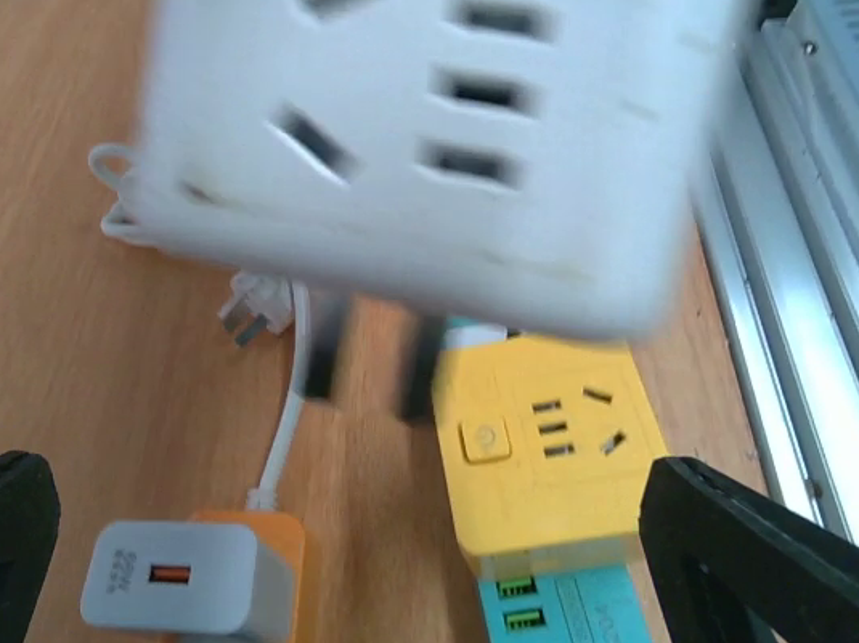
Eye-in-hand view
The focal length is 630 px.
1. Cutting a strip off one side of this photo to lose the plug @ x=246, y=319 but keep the yellow power strip @ x=551, y=444, which side should I cut, left or right?
Left
2. If you widened the canvas to add room next to the white charger @ x=174, y=582 on the side away from the yellow power strip @ x=551, y=444, which edge would you extend, left or right?
Left
3. In a y-up frame laid over the photo, is the y component of the offset vector from the yellow power strip @ x=551, y=444 toward the plug @ x=246, y=319 negative or positive?
Positive
4. Adding atmospheric haze in post, where far objects fade toward gray, which of the plug @ x=246, y=319 or the white charger @ x=174, y=582 would keep more of its original color?
The white charger
5. Cropping slivers off the image's lower edge, which object is lost sooner, the white charger @ x=174, y=582 or the yellow power strip @ x=551, y=444?
The white charger
